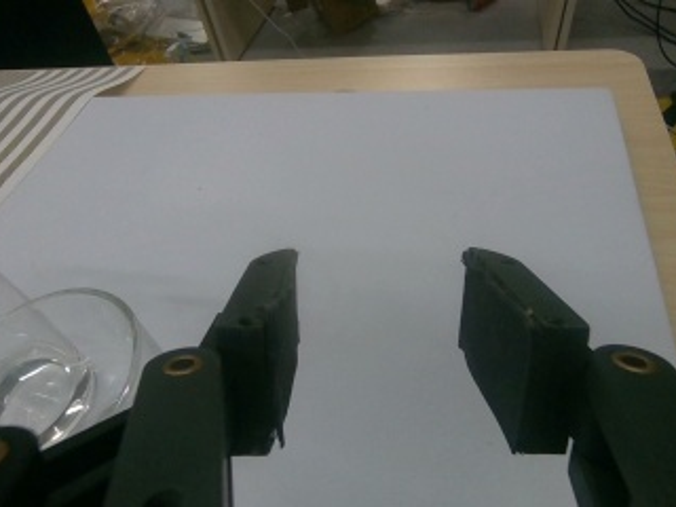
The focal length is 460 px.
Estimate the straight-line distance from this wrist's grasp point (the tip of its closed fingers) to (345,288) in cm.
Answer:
14.7

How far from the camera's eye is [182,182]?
1.118ft

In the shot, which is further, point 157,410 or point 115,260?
point 115,260

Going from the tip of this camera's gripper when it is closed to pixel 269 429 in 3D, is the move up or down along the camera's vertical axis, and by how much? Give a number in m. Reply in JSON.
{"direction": "down", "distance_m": 0.024}

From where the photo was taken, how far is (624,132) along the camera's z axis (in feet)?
1.094

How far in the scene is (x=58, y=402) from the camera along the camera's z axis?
0.220 m

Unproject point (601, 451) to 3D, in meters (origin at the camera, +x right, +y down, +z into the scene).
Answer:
(0.036, 0.027, 0.062)

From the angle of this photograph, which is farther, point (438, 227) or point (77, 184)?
point (77, 184)

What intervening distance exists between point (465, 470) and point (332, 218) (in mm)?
163

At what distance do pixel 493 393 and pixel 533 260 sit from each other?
188 millimetres

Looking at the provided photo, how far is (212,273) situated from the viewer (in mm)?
281

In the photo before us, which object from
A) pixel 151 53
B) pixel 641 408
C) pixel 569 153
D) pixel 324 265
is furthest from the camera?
pixel 151 53

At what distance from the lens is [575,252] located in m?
0.252

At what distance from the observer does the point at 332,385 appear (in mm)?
224

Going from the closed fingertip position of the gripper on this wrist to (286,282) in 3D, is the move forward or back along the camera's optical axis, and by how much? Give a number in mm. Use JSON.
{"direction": "back", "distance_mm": 21}

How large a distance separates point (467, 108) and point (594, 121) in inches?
3.42

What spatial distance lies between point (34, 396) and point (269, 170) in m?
0.198

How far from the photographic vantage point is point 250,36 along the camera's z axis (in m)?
1.945

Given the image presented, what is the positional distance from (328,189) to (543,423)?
253 millimetres

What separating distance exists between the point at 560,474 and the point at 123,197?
32.2 cm

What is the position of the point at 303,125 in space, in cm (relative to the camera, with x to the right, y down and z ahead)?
(-2.8, -10.1, 36.3)

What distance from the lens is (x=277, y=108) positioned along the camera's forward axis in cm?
38.3

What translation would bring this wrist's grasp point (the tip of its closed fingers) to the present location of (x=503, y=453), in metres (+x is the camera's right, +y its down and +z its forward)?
(0.061, 0.078, 0.081)

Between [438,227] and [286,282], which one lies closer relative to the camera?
[286,282]

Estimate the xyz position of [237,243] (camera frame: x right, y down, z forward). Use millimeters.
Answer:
(-64, -6, 293)

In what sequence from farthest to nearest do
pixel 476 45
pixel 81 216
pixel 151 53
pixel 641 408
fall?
1. pixel 151 53
2. pixel 476 45
3. pixel 81 216
4. pixel 641 408

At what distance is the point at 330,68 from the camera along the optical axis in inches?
17.83
